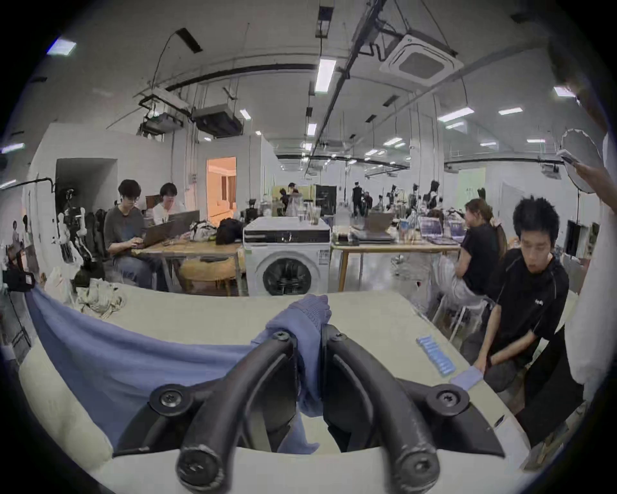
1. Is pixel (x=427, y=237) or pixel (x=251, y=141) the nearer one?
Pixel (x=427, y=237).
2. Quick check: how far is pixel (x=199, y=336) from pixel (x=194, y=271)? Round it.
3 feet.
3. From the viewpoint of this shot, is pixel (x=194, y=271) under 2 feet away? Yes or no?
No.
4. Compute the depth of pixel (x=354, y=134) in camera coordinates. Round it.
23 feet.
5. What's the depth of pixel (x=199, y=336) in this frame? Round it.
2 feet.
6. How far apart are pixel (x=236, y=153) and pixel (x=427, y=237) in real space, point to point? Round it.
19 feet.
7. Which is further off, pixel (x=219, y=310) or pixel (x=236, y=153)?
Pixel (x=236, y=153).
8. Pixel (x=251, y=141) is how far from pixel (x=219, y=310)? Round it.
19 feet.
